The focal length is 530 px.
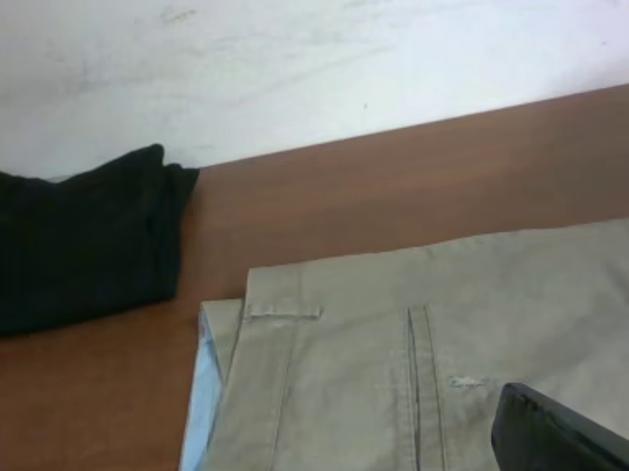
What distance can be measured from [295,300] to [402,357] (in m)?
0.092

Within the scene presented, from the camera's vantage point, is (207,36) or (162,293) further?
(207,36)

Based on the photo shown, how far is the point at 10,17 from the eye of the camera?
19.93 inches

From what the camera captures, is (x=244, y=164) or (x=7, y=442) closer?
(x=7, y=442)

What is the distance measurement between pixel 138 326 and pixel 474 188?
0.319m

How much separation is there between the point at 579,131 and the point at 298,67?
29.3 cm

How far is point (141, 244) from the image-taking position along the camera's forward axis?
43.8 centimetres

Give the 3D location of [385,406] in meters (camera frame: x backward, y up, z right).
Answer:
(-0.306, -0.096, 0.038)

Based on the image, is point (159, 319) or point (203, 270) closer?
point (159, 319)

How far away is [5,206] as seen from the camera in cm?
52.4

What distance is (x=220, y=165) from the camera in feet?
2.046

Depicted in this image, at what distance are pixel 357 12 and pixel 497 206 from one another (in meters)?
0.255

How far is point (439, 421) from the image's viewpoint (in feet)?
0.965

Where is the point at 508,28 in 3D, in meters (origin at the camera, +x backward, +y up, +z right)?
(-0.603, 0.224, 0.207)

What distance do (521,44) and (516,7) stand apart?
4.2cm

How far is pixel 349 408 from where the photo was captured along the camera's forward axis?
30.9 cm

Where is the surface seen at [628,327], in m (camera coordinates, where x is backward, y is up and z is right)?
(-0.339, -0.054, 0.182)

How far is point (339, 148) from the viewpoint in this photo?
62.0 centimetres

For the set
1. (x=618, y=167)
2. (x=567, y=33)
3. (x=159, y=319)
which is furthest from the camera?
(x=567, y=33)

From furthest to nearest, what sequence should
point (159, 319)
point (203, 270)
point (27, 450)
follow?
1. point (203, 270)
2. point (159, 319)
3. point (27, 450)

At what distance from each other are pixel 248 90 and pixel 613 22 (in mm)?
402

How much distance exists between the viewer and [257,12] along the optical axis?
54.9 centimetres

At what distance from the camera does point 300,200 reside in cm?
52.7
